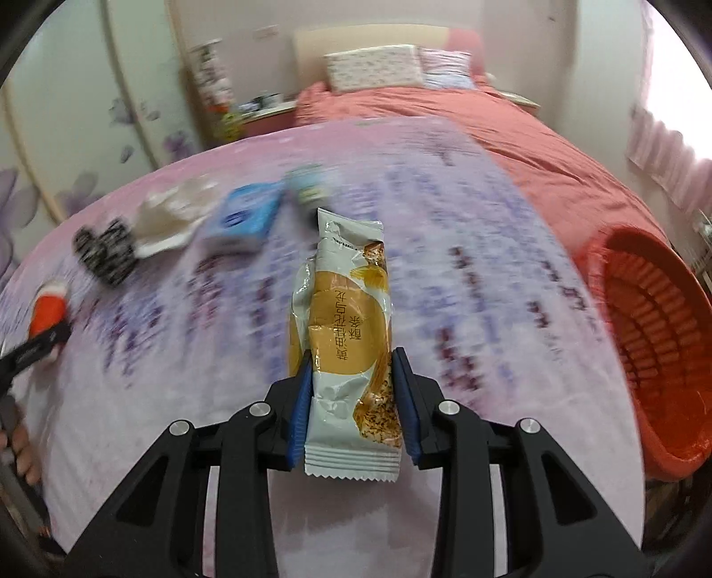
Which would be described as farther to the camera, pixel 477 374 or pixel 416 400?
pixel 477 374

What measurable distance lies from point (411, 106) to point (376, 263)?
152.6 centimetres

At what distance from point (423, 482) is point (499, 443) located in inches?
2.08

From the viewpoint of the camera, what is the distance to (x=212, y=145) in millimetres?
1916

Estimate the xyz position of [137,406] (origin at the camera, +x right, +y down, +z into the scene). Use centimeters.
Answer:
(-13.9, 7.4, 12.3)

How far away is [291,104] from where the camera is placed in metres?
1.616

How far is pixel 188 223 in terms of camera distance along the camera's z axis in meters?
0.206

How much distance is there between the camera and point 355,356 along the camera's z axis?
10.8 cm

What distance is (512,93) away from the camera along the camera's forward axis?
1.765m

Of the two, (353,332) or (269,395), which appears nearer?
(269,395)

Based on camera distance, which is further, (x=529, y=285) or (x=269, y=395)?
(x=529, y=285)

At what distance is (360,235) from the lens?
0.485 feet

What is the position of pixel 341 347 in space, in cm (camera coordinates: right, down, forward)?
(-0.5, 2.3, 11.0)

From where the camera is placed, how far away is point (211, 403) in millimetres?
125

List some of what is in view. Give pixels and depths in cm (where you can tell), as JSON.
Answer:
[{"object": "snack wrapper", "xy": [345, 329], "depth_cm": 11.6}, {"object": "red basket", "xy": [645, 338]}]

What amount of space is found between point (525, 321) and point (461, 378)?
55mm

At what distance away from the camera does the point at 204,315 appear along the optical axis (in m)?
0.162

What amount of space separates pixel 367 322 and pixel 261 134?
203.9 centimetres
